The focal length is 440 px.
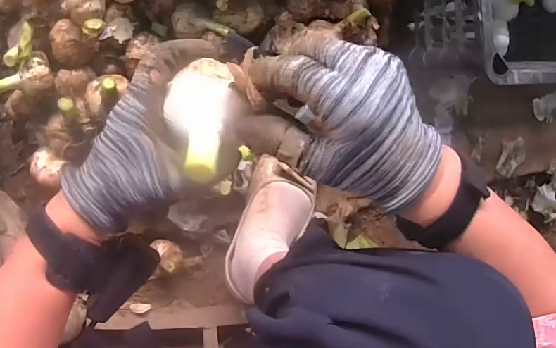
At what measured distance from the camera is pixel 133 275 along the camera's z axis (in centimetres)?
30.5

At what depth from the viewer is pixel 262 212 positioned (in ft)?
1.678

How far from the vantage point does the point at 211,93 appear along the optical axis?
0.254m

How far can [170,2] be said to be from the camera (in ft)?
1.460

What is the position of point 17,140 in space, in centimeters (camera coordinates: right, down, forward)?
(-31.8, -3.4, 46.4)

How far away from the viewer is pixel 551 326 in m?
0.258

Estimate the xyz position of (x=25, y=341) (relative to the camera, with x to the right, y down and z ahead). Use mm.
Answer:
(-158, 117, 235)

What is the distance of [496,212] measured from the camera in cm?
26.0

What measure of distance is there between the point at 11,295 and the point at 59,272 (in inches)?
1.43

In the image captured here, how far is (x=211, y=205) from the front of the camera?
1.814 feet

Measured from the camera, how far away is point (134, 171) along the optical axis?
0.250 meters

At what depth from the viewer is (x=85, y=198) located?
9.81 inches

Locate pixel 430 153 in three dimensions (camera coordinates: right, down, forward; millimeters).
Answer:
(93, -10, 253)
